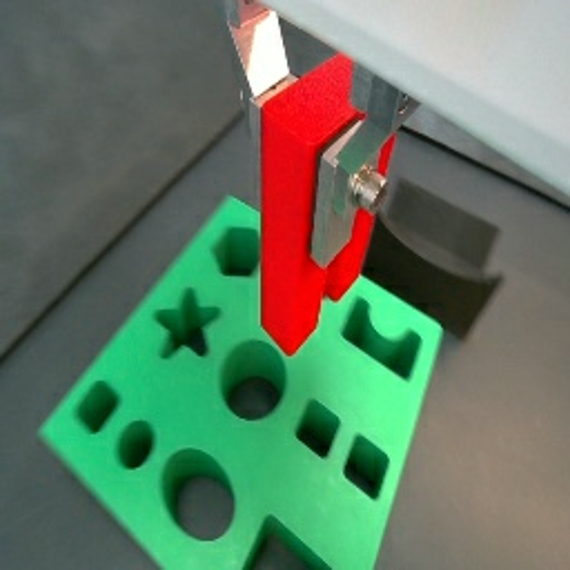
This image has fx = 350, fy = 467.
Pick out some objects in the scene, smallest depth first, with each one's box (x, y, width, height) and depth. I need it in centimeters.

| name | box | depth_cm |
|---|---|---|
| green shape sorting board | [40, 198, 401, 372] | 29.4 |
| black curved plastic part | [363, 180, 138, 158] | 39.5 |

